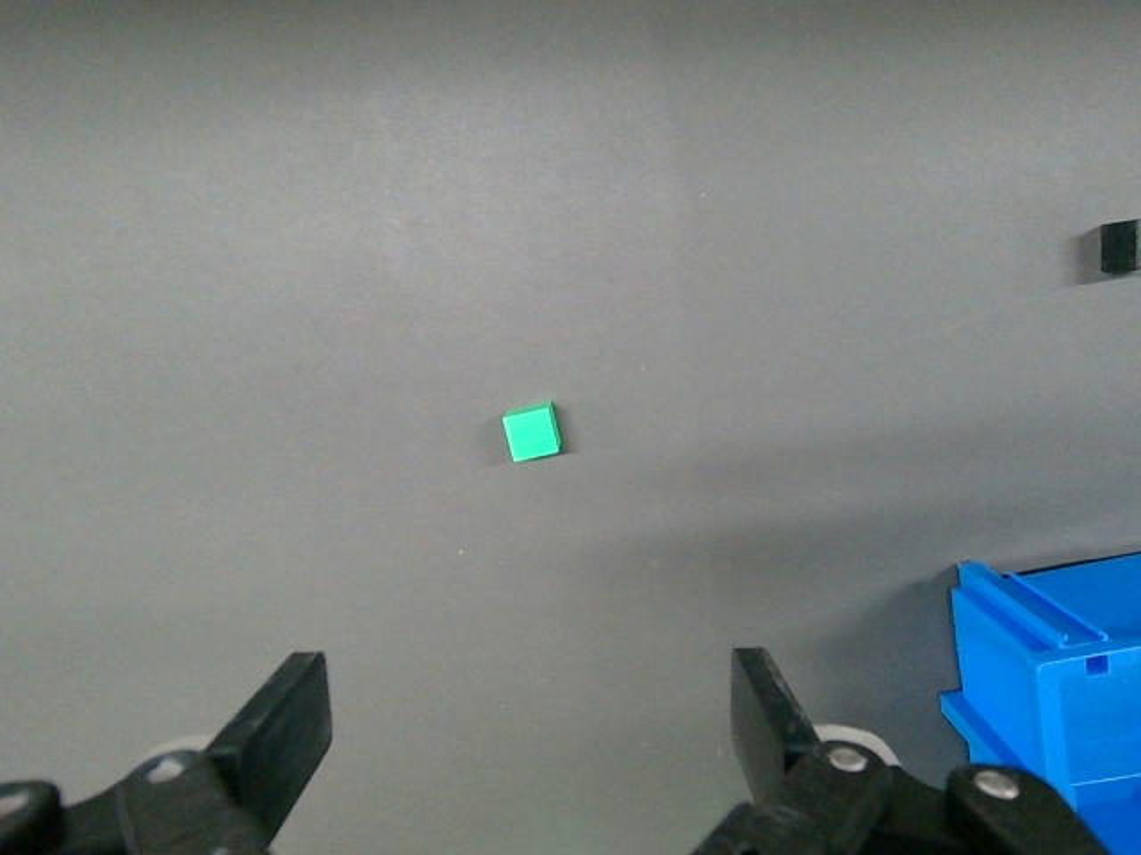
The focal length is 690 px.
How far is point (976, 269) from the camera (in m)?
0.514
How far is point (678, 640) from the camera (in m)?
0.579
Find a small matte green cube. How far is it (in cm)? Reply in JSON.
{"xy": [532, 428], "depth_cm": 52.2}
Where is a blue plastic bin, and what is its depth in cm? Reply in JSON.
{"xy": [1047, 704], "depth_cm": 44.0}
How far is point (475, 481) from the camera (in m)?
0.558
